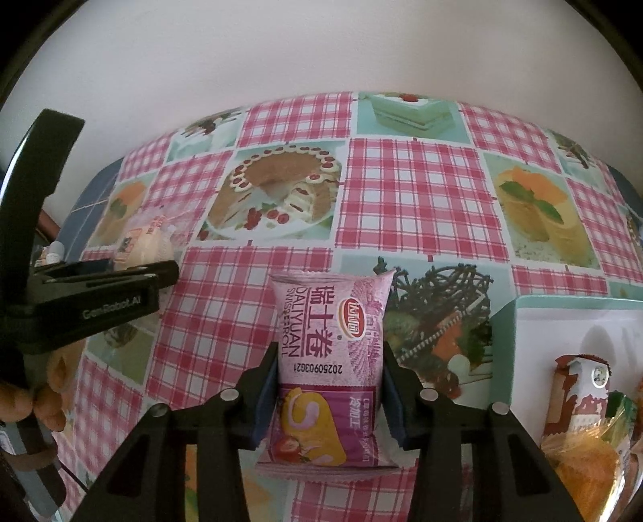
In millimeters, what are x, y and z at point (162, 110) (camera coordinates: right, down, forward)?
(-286, -302, 280)

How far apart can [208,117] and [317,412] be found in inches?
13.99

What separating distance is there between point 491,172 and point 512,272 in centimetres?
10.0

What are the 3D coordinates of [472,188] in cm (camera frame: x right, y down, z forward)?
(11.8, -7.6, 16.4)

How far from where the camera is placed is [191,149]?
24.2 cm

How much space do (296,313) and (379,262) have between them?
0.224 ft

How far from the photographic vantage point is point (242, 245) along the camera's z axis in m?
0.171

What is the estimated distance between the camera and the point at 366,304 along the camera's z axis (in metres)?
0.104

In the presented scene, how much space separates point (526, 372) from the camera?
0.101 metres

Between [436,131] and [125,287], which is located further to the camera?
[436,131]

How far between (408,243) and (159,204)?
25.7 centimetres

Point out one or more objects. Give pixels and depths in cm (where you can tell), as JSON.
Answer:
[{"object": "orange wrapped snack", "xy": [587, 474]}, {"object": "white tray", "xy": [575, 321]}, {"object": "brown-and-white packet", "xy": [579, 398]}, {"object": "pink Swiss roll packet", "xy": [328, 361], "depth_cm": 9.2}]

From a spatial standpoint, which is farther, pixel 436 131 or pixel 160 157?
pixel 160 157

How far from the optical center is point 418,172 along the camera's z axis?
176 millimetres

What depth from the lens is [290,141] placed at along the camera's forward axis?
21.4 centimetres

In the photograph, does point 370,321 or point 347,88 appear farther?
point 347,88

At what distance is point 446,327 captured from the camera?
12.6 centimetres

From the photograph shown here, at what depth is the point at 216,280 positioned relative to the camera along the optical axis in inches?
6.40
